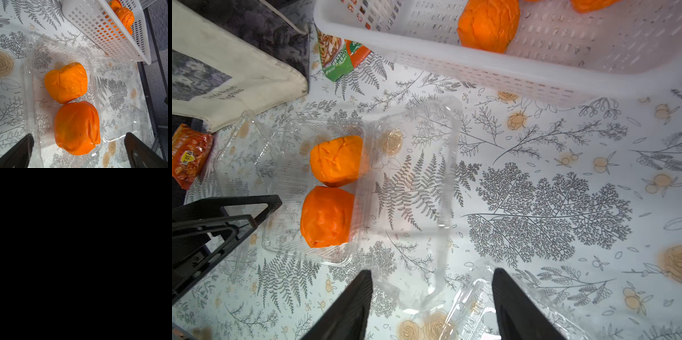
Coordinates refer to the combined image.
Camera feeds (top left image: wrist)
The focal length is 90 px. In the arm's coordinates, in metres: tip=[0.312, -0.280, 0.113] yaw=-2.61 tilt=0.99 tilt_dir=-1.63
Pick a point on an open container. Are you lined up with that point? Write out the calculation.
Open container: at (32, 87)
Going straight down, the gripper lands at: (42, 127)
Offset right in the image ≈ -0.027 m
Offset up in the image ≈ 0.063 m
Image right, in the arm's axes = (cos(yaw), sin(yaw)) = (cos(-2.61), sin(-2.61)) = (-0.862, -0.507)
Image up, in the arm's axes = (-sin(yaw), cos(yaw)) = (0.507, -0.862)
Move = offset right * image right + offset up * image up = -0.027 * (-0.862, -0.507) + 0.063 * (0.507, -0.862) = (0.055, -0.041) m
New position = tip + move = (0.312, -0.280) + (0.055, -0.041) = (0.367, -0.321) m
Length of the move = sqrt(0.055^2 + (-0.041)^2) = 0.069 m
Lined up (within 0.02 m)? 0.069 >= 0.02, so no
